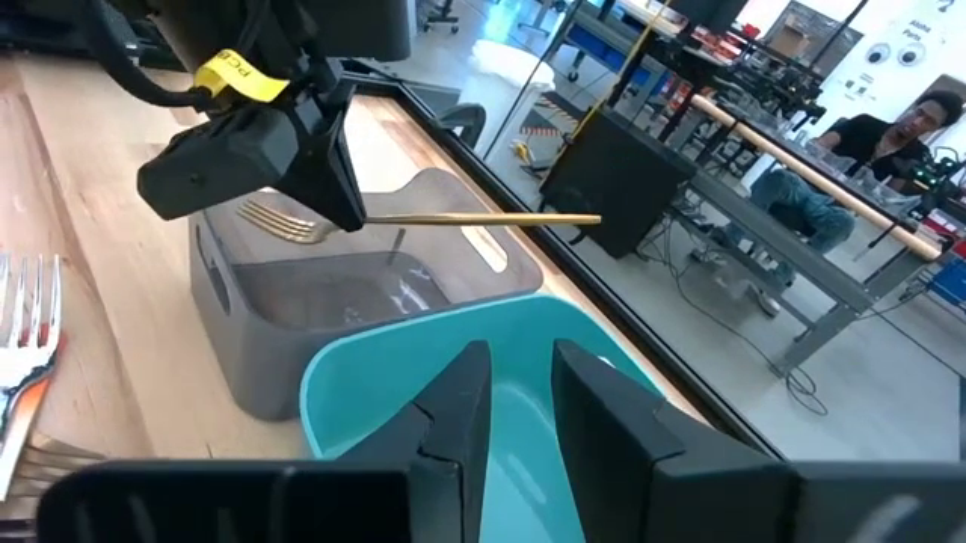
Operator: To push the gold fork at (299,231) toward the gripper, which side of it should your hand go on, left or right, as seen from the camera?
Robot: left
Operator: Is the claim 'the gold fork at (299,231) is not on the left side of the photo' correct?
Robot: no
